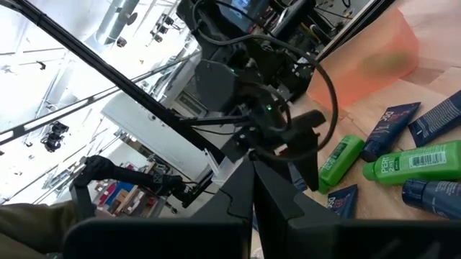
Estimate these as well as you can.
**If this photo were rotated 90 degrees clockwise, would the cap near (413, 187) be below or above the green bottle near (343, 157)?**
below

**From the camera's view, is it untrue that the green bottle near (343, 157) is not to the left of the cap near (413, 187)?**
yes

